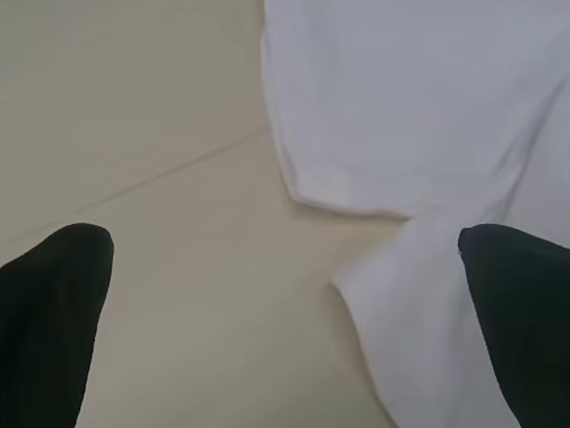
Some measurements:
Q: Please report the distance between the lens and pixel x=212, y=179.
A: Approximately 303 millimeters
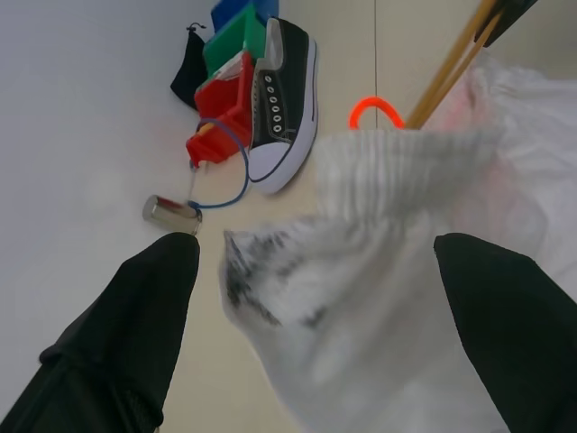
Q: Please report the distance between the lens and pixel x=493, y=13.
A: Approximately 216 millimeters
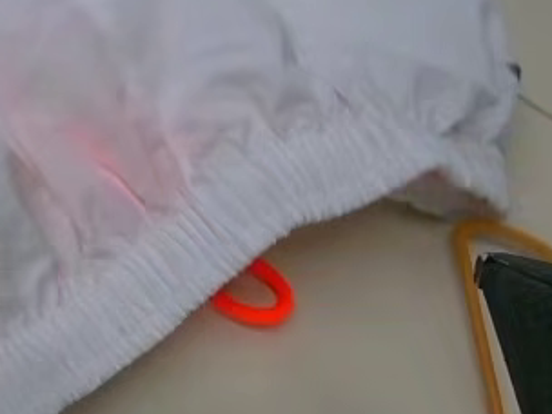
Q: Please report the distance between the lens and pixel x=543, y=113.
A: Approximately 288 millimeters
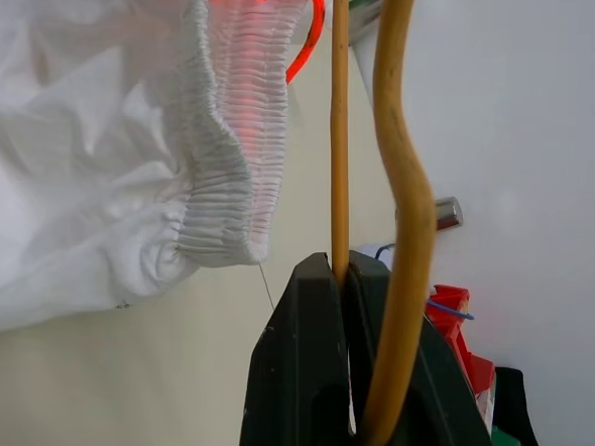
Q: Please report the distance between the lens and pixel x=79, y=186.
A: Approximately 136 millimeters
